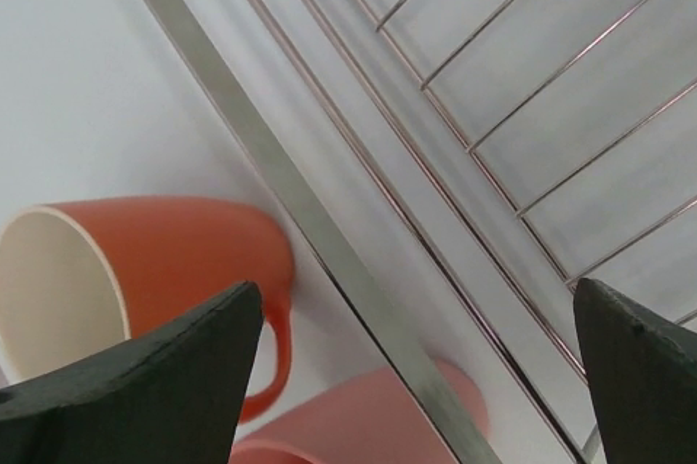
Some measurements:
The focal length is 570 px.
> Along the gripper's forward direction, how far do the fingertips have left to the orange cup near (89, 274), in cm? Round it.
About 6 centimetres
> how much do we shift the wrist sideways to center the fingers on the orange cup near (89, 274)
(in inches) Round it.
Left: 5 inches
